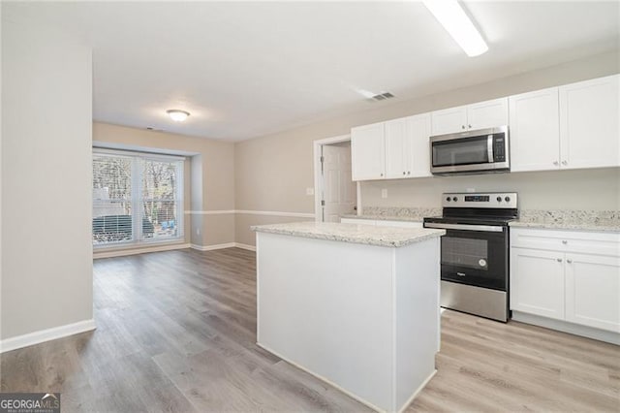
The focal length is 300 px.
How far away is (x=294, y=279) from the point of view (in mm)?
2029

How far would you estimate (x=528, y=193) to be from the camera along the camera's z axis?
10.2 feet

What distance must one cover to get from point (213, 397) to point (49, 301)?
69.0 inches

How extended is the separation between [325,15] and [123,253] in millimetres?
5993

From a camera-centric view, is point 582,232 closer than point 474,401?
No

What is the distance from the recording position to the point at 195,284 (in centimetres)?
395

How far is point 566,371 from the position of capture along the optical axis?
1948 mm

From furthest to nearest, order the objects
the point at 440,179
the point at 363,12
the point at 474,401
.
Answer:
the point at 440,179 → the point at 363,12 → the point at 474,401

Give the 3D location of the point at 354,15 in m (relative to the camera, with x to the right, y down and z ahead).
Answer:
(0.33, -1.43, 2.23)

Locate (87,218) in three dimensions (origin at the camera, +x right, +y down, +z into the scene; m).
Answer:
(-1.95, 0.11, 2.60)

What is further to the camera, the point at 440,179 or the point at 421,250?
the point at 440,179

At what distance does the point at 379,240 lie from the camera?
60.5 inches

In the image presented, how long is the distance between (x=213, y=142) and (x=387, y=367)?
6322 mm

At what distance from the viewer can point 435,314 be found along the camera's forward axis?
1961 millimetres

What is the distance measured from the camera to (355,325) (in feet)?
5.55

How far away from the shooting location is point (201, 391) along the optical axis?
1.76m

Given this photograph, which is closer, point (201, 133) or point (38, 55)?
point (38, 55)

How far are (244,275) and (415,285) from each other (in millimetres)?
3177

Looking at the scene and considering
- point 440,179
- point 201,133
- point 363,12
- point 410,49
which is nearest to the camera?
point 363,12

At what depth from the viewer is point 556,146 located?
2668 mm

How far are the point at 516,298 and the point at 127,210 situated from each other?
6720 mm

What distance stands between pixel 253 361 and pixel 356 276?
104cm

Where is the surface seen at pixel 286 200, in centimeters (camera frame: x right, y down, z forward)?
(-47, -13, 591)
